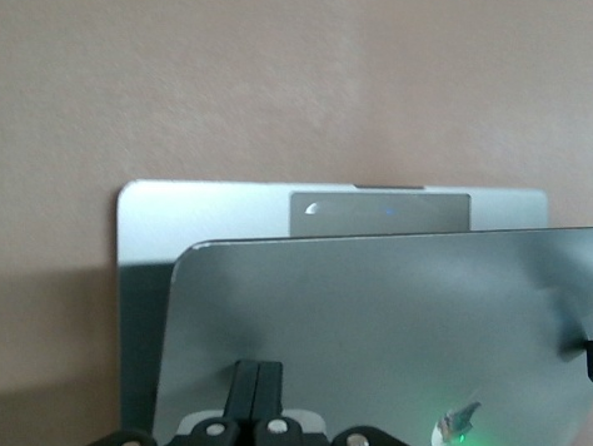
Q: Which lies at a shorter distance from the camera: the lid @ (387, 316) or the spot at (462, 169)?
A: The lid @ (387, 316)
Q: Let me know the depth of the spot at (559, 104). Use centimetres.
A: 37.3 cm
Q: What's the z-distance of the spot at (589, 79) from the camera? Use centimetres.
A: 39.4 cm
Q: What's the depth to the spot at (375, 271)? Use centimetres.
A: 18.1 cm
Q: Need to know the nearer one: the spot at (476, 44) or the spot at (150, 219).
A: The spot at (150, 219)
